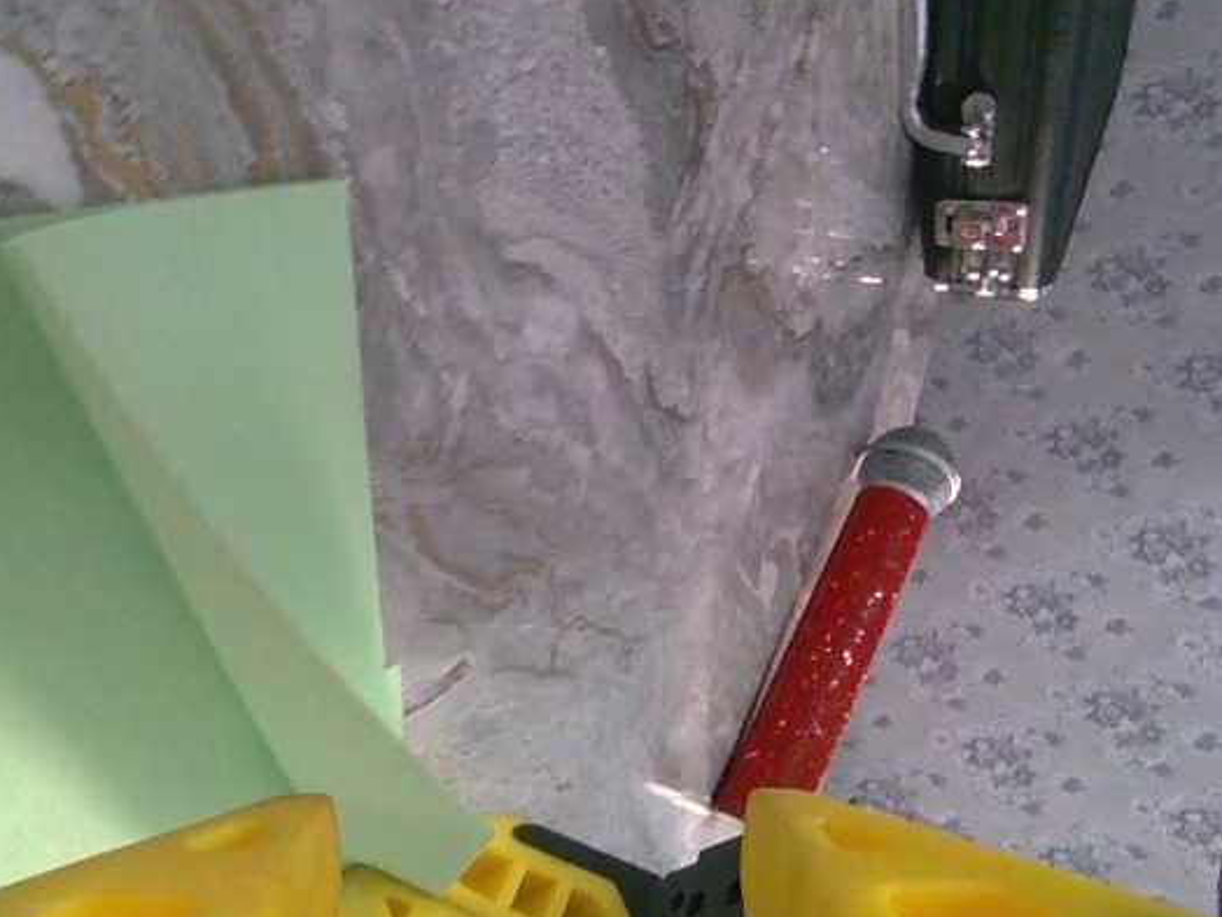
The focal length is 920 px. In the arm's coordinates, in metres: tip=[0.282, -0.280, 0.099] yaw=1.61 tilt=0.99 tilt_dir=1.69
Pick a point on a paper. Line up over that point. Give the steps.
Paper: pixel (12, 696)
Where the gripper would land: (69, 619)
Gap right in the picture ~ -0.010 m
Gap up in the picture ~ -0.008 m
Picture right, in the arm's axes = (cos(yaw), sin(yaw)) = (cos(1.61), sin(1.61)) = (-0.039, 0.999)
Picture up, in the arm's axes = (-sin(yaw), cos(yaw)) = (-0.999, -0.039)
Move = gap right * picture right + gap up * picture up = -0.010 * (-0.039, 0.999) + (-0.008) * (-0.999, -0.039) = (0.008, -0.010) m
Goal = tip + move = (0.282, -0.280) + (0.008, -0.010) = (0.290, -0.290) m
Length of the move = sqrt(0.008**2 + (-0.010)**2) = 0.013 m
Lined up already (within 0.02 m)? 0.013 < 0.02, so yes
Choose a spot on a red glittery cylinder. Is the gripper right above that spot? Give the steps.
Red glittery cylinder: pixel (789, 740)
Where the gripper would land: (69, 619)
Gap right in the picture ~ 0.298 m
Gap up in the picture ~ -0.195 m
Picture right, in the arm's axes = (cos(yaw), sin(yaw)) = (cos(1.61), sin(1.61)) = (-0.039, 0.999)
Picture up, in the arm's axes = (-sin(yaw), cos(yaw)) = (-0.999, -0.039)
Move = gap right * picture right + gap up * picture up = 0.298 * (-0.039, 0.999) + (-0.195) * (-0.999, -0.039) = (0.183, 0.305) m
Goal = tip + move = (0.282, -0.280) + (0.183, 0.305) = (0.465, 0.025) m
Length of the move = sqrt(0.183**2 + 0.305**2) = 0.356 m
Lined up (within 0.02 m)? 0.356 >= 0.02, so no
